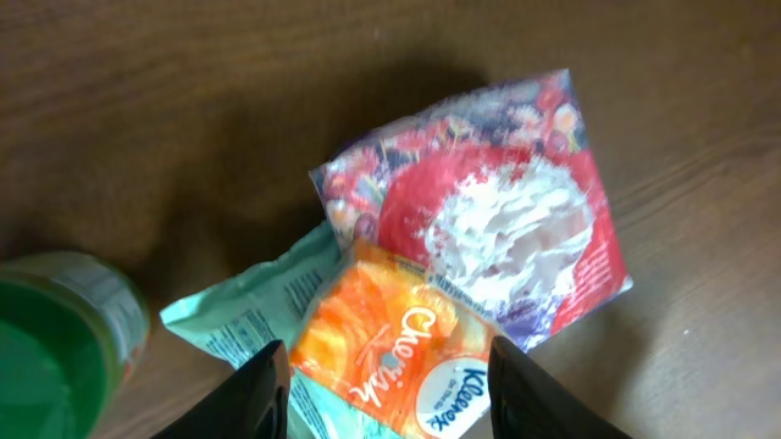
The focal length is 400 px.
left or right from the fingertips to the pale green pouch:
left
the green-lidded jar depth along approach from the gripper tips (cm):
2.3
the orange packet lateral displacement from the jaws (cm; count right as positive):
0.1
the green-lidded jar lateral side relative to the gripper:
left
